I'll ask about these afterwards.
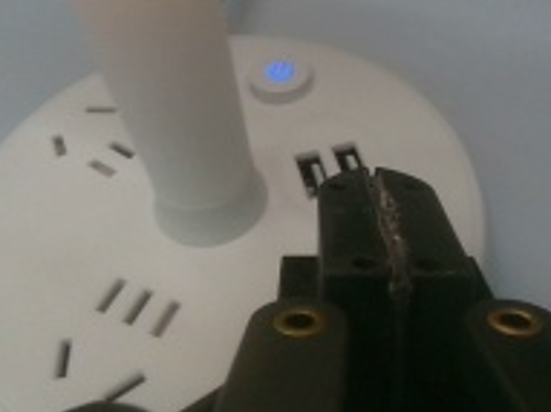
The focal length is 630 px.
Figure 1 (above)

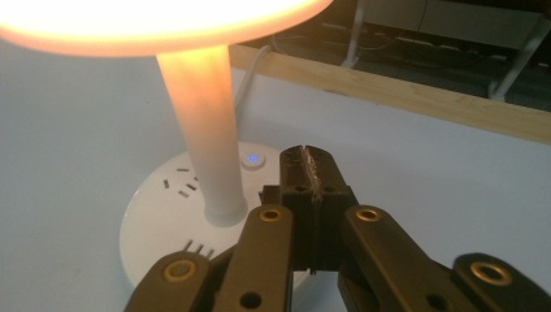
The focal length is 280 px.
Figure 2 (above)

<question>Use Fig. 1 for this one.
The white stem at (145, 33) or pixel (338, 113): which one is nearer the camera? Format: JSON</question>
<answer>{"answer": "white stem at (145, 33)"}</answer>
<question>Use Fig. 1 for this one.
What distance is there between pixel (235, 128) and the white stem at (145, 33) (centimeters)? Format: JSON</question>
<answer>{"answer_cm": 2.8}</answer>
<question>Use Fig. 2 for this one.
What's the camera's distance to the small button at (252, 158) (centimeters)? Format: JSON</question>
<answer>{"answer_cm": 18.3}</answer>
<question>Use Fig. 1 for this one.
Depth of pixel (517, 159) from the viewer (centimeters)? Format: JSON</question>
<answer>{"answer_cm": 16.9}</answer>
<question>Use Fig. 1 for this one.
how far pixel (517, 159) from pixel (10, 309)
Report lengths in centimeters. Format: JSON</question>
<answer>{"answer_cm": 13.0}</answer>
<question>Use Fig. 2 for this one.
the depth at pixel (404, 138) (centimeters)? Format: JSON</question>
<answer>{"answer_cm": 24.4}</answer>
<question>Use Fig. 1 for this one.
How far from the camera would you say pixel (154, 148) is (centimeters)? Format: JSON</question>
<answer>{"answer_cm": 11.0}</answer>
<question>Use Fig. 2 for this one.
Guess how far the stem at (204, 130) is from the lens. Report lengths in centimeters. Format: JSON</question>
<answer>{"answer_cm": 10.4}</answer>
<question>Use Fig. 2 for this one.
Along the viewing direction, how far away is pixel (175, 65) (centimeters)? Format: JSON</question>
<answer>{"answer_cm": 8.4}</answer>
